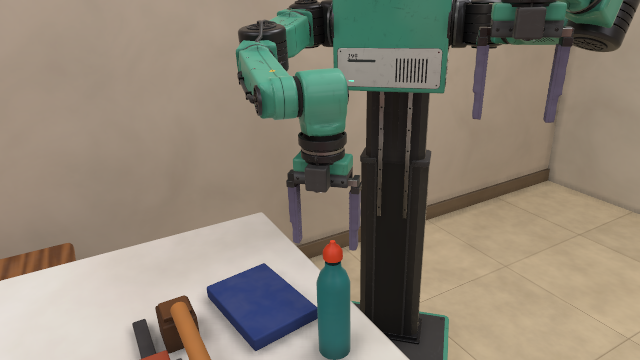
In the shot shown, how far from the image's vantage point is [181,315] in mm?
748

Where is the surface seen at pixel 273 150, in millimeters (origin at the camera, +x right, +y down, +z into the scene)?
(-216, -137, 2115)

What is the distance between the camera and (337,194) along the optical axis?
2387mm

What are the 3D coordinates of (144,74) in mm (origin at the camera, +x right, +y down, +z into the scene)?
(-668, -402, 1734)

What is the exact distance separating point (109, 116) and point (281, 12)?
1013 millimetres

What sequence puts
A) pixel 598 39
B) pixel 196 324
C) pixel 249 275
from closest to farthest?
pixel 598 39 < pixel 196 324 < pixel 249 275

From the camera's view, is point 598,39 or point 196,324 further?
point 196,324

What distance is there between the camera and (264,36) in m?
0.805

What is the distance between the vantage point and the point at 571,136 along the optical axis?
304.0cm

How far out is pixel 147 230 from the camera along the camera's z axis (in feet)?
6.378

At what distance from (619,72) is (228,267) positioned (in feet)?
8.881

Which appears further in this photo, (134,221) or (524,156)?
(524,156)

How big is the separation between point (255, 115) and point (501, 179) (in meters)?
1.826

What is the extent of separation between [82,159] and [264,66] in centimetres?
134.5

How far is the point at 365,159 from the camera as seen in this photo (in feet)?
4.248

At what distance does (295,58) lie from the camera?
79.37 inches

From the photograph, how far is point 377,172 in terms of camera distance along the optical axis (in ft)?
4.272

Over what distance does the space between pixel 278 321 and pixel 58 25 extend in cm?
133.9

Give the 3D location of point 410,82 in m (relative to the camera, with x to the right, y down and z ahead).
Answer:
(0.199, -0.214, 1.000)

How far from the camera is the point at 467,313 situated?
6.504 feet

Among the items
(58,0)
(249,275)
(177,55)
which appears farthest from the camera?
(177,55)

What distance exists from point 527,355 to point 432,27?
4.582 feet

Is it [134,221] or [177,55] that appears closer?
[177,55]
